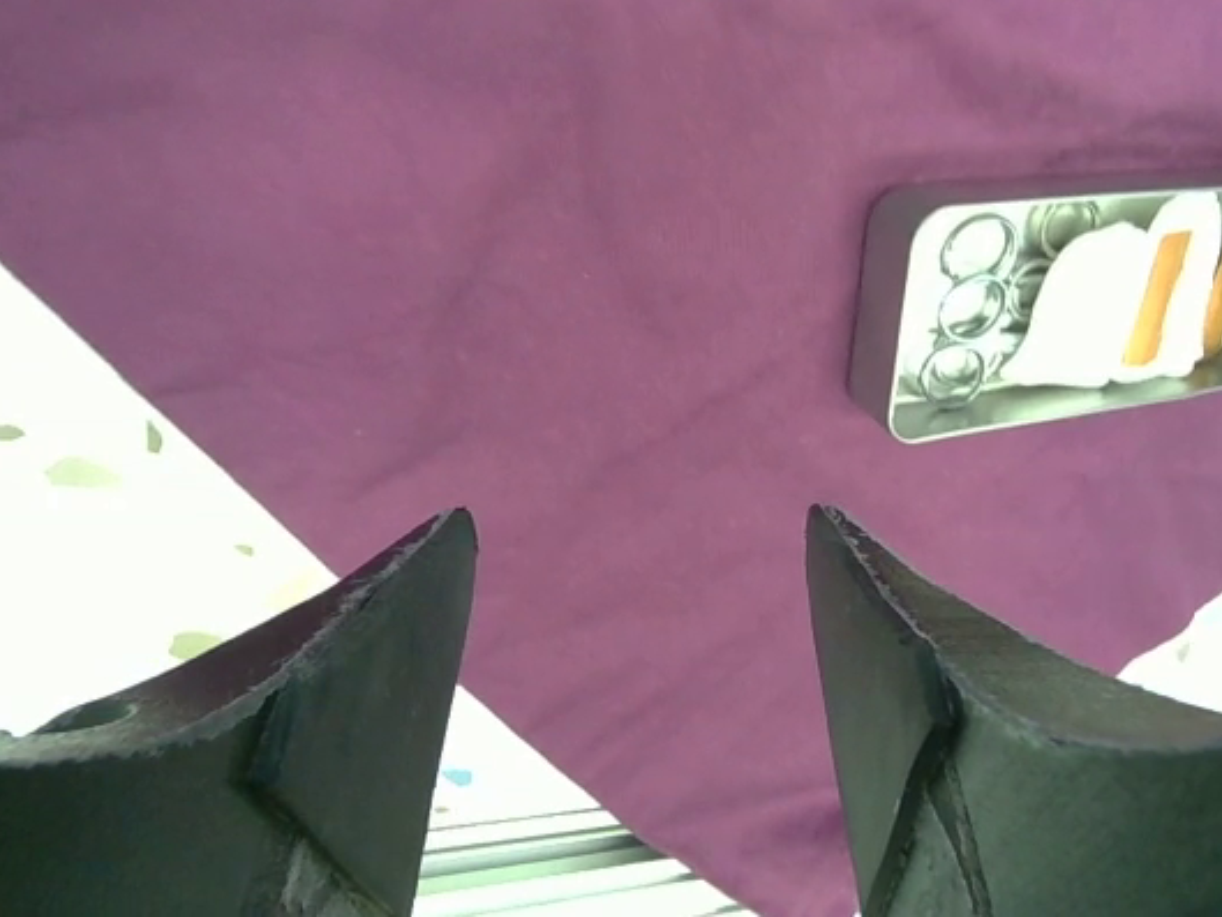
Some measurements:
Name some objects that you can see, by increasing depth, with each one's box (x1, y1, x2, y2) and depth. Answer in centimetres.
- metal ring: [1033, 201, 1100, 259], 33.4 cm
- metal ring: [938, 273, 1009, 342], 33.5 cm
- metal ring: [1007, 256, 1051, 323], 33.6 cm
- metal ring: [919, 342, 989, 409], 34.3 cm
- orange wooden stick: [1123, 231, 1192, 367], 36.4 cm

